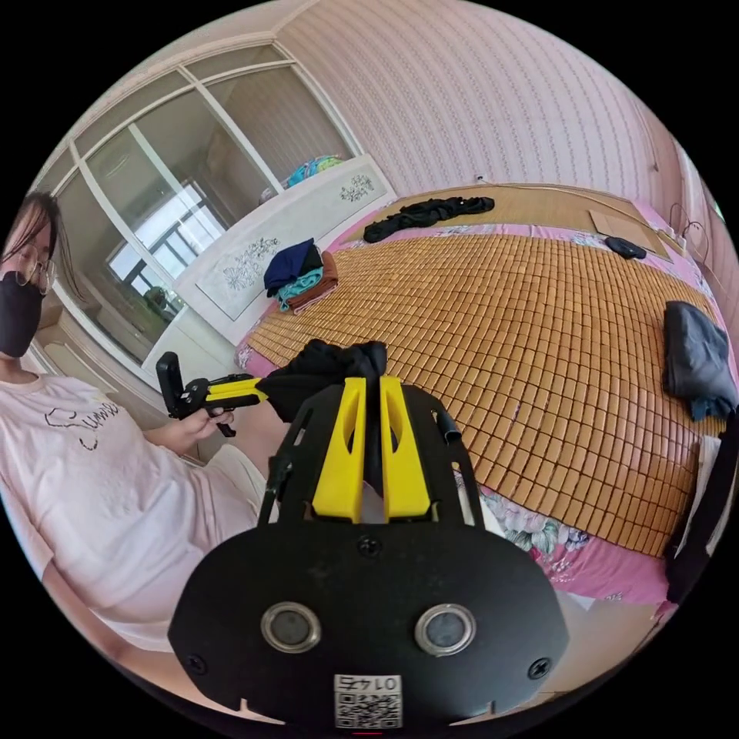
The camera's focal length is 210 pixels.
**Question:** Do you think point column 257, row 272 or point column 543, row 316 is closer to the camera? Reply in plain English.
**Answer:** Point column 543, row 316.

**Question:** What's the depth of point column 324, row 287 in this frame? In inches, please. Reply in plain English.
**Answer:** Estimated at 34.3 inches.

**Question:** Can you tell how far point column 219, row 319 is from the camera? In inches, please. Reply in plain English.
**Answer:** Looks like 40.7 inches.

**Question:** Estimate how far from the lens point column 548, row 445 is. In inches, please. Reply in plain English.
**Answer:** Its depth is about 10.6 inches.

